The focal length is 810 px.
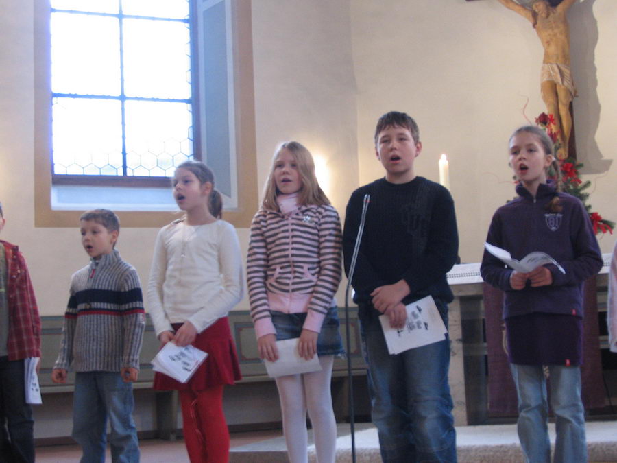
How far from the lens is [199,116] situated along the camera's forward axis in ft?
22.5

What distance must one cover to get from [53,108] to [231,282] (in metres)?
3.87

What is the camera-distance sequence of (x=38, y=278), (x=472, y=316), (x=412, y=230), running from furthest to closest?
(x=38, y=278) > (x=472, y=316) > (x=412, y=230)

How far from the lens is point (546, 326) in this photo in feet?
9.50

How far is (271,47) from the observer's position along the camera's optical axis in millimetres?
6668

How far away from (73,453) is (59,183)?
2100mm

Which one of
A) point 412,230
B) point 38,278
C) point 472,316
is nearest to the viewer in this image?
point 412,230

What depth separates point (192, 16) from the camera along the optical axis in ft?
23.0

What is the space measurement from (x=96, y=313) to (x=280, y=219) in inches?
40.7

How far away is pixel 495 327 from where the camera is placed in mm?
4336

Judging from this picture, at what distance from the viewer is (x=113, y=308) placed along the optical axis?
355 cm

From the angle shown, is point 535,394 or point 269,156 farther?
point 269,156

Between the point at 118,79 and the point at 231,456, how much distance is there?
364 cm

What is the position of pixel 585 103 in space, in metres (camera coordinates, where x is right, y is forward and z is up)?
(2.10, 6.14, 0.97)

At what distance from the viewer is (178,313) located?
3240 mm

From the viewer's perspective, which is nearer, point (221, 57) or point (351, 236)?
point (351, 236)

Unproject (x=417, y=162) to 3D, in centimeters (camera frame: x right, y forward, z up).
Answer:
(89, 661, 57)

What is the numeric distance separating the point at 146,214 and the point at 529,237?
3.82 metres

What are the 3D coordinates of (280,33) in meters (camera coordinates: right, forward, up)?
(-0.23, 6.71, 1.64)

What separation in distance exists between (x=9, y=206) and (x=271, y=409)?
253cm

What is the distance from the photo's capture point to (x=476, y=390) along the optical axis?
4477mm

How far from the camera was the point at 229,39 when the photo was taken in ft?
21.8
